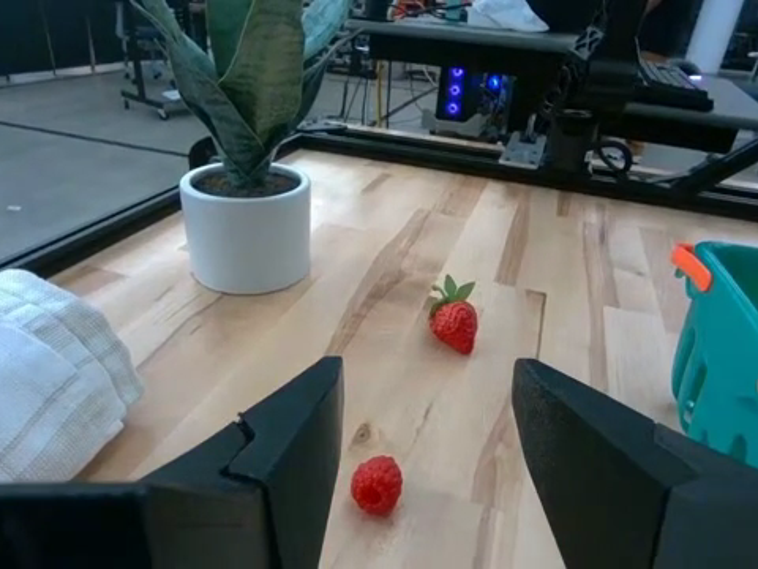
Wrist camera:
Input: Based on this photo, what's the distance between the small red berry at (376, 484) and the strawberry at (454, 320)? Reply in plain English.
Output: It's about 6.1 in.
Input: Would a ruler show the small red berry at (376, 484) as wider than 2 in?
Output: no
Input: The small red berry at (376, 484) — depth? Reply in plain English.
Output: I'd say 10.0 in.
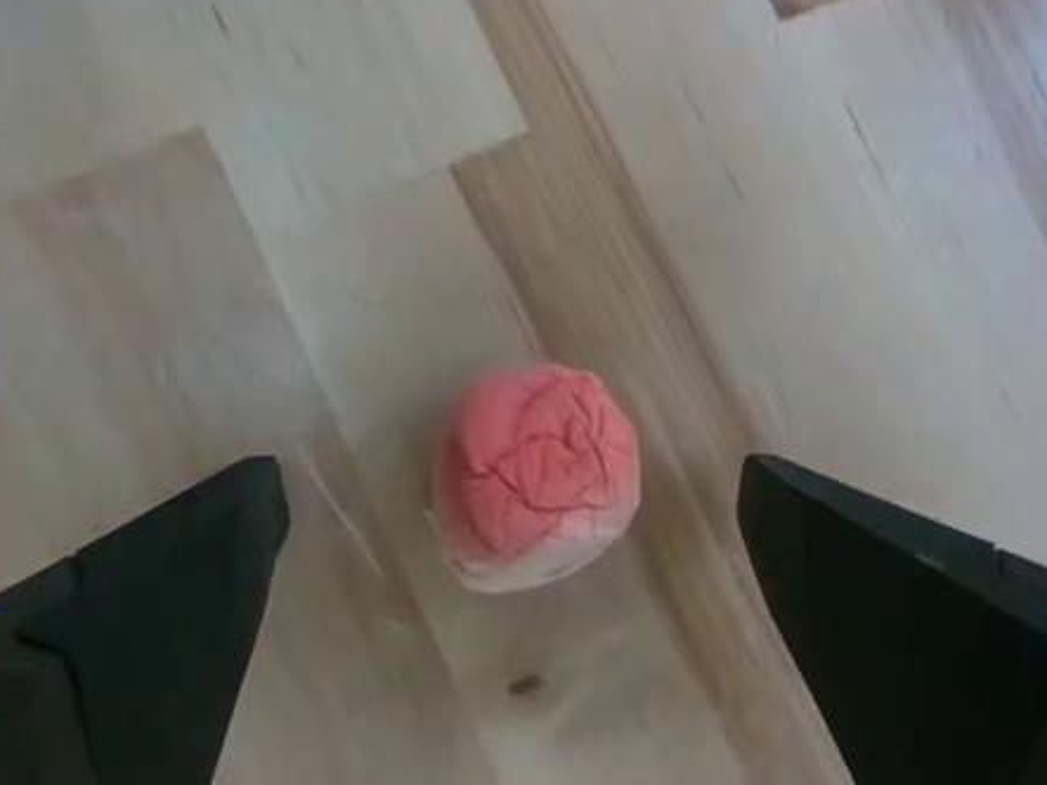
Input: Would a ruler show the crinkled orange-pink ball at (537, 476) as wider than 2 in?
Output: no
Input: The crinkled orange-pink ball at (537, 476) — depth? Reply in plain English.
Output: I'd say 3.8 in.
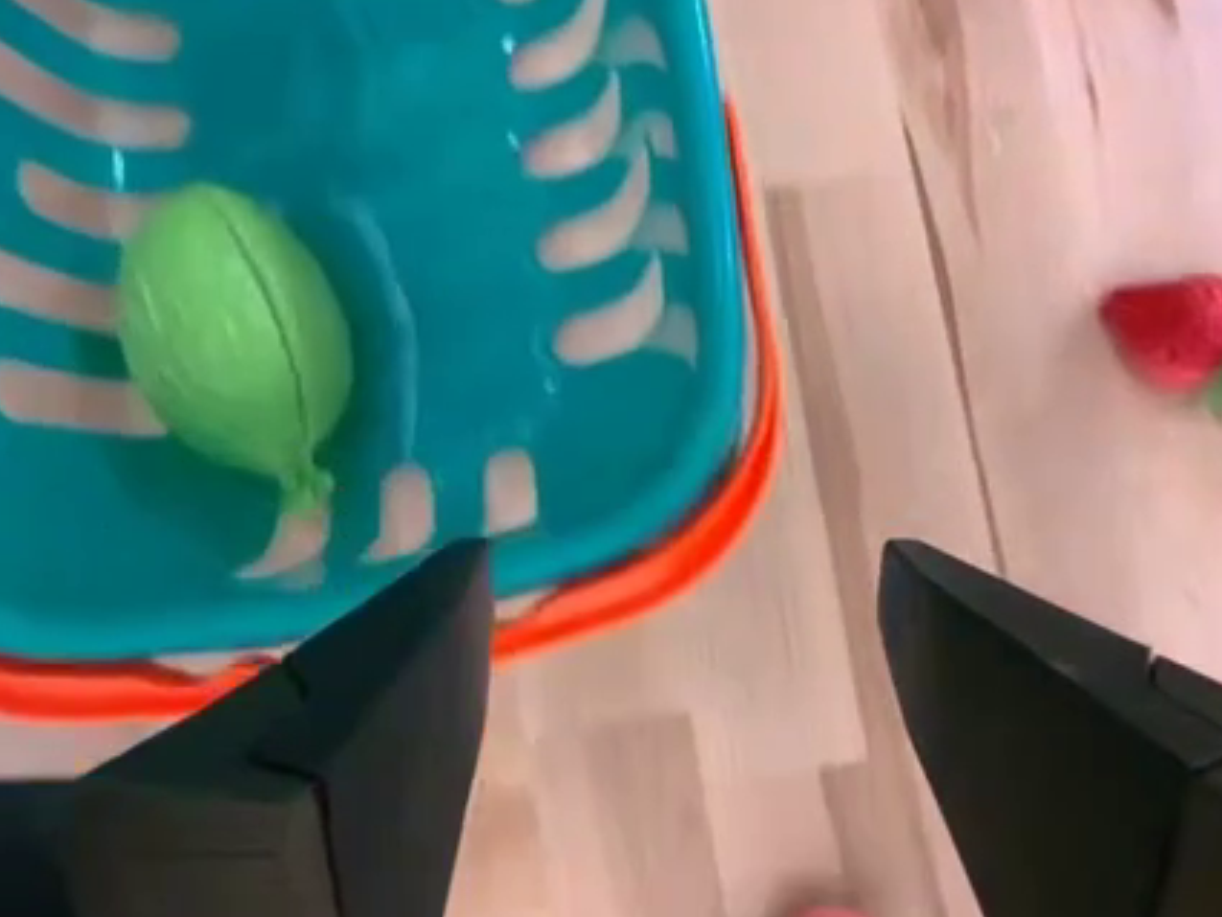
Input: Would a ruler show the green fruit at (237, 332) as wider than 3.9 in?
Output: no
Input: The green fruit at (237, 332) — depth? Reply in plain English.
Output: I'd say 8.0 in.
